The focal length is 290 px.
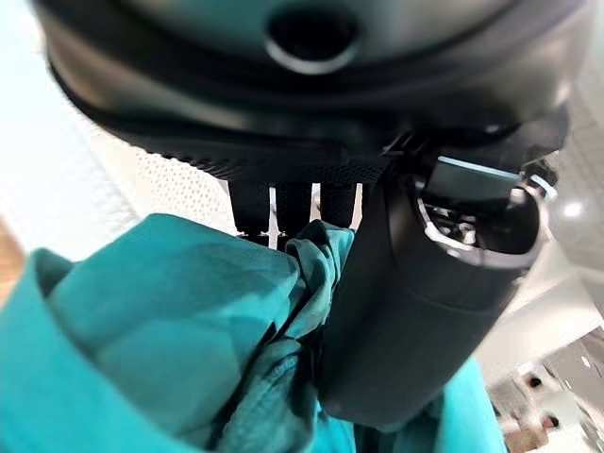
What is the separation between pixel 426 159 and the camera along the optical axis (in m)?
0.06

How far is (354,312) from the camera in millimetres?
69

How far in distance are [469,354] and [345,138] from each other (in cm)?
5.7

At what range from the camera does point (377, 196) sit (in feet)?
0.21

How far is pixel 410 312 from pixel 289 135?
0.04 m

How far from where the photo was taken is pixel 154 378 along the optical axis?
2.50 inches

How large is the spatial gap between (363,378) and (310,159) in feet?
0.18

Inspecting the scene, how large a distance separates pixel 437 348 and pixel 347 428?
4.5 cm

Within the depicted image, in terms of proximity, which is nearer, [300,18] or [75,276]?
[300,18]

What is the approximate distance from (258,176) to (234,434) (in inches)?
2.59

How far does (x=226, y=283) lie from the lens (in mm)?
80

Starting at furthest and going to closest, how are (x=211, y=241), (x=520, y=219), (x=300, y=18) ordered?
(x=211, y=241)
(x=520, y=219)
(x=300, y=18)

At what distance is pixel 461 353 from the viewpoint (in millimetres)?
66

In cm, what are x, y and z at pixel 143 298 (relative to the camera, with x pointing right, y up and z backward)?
(-4.3, -1.5, -7.2)

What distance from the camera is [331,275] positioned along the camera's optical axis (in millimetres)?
102

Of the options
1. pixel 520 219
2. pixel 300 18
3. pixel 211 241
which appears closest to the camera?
pixel 300 18

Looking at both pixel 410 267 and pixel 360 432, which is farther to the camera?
pixel 360 432

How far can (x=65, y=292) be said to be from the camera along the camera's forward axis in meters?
0.07

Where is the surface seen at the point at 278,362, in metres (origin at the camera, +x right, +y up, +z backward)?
(-0.010, -0.034, -0.078)

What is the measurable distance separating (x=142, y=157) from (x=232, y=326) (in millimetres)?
258

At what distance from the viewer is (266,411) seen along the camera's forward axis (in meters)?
0.07

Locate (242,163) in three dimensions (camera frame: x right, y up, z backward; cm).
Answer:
(-1.9, 1.9, -7.4)
